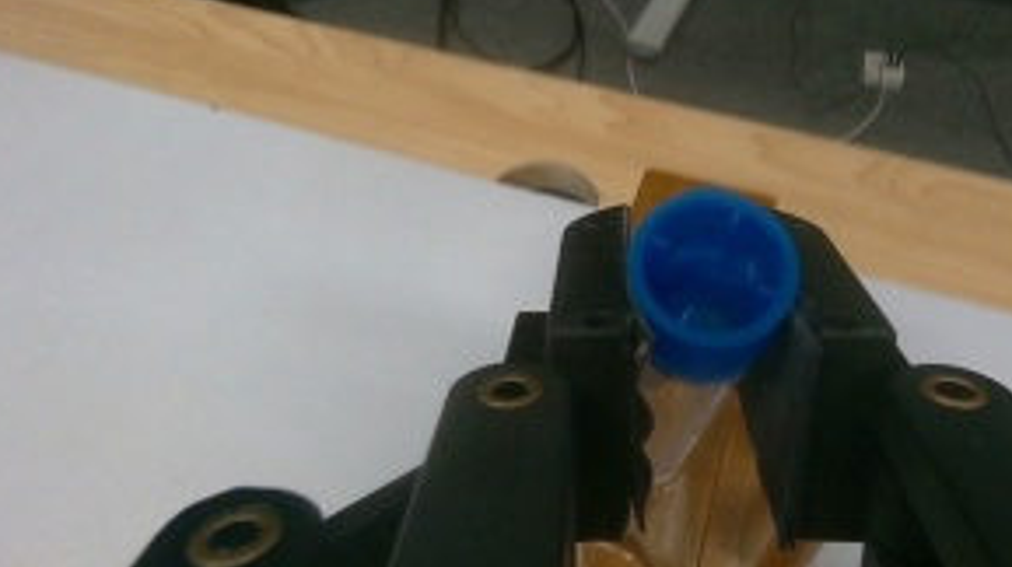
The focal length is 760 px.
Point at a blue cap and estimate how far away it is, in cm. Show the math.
Position in the image: (712, 253)
Endpoints: (712, 190), (712, 379)
Apparent size = 379 − 190 = 189 px
Actual size ≈ 2.3 cm
Distance from the camera = focal length × actual size / apparent size = 760 × 2.3 / 189 = 9.2 cm
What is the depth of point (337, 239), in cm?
29.1
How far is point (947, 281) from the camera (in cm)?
31.3
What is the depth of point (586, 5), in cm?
154.1
